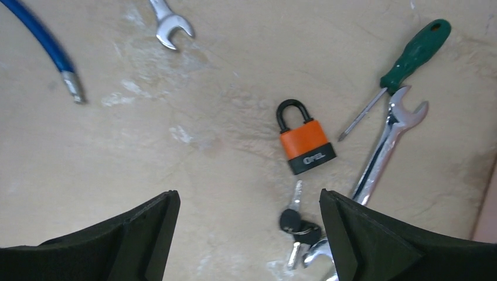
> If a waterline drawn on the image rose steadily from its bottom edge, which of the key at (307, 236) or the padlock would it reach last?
the padlock
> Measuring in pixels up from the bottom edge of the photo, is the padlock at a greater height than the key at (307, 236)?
yes
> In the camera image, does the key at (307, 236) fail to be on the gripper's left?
yes
